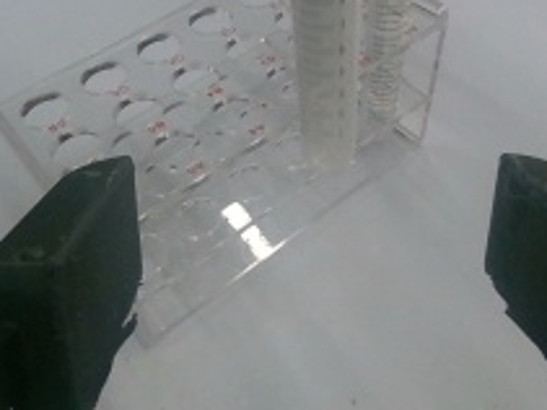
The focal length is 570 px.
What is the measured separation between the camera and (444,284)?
22.2 centimetres

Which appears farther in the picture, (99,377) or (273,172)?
(273,172)

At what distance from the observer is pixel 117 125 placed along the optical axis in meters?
0.191

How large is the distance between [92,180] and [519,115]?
237mm

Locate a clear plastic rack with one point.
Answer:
(154, 133)

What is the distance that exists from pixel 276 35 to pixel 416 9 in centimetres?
5.3

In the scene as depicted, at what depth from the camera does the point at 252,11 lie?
22.3 cm

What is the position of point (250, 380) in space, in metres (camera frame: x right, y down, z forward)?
(-0.008, 0.063, 0.205)

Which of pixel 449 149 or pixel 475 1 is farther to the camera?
pixel 475 1

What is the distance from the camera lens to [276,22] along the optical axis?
8.69 inches

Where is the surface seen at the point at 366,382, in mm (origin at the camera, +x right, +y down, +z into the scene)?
(33, 63, 201)

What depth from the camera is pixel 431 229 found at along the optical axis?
0.777 feet

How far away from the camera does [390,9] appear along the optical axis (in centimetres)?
20.2

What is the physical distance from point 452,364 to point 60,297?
0.549 feet

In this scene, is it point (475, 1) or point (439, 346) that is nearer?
point (439, 346)

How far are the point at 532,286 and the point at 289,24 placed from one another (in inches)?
6.21

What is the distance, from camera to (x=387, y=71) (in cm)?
22.0

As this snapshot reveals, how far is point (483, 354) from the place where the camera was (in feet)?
0.668
